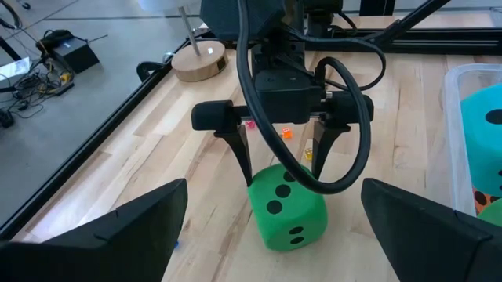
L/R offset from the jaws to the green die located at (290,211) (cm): right 2.9
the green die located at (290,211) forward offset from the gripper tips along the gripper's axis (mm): 130
